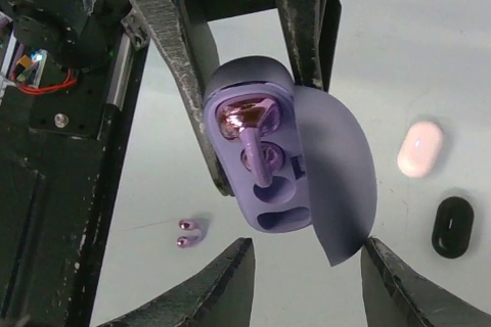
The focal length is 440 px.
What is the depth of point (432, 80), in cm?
52.0
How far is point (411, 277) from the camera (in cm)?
10.5
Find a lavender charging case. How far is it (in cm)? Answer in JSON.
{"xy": [319, 193], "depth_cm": 11.1}
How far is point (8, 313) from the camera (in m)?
0.421
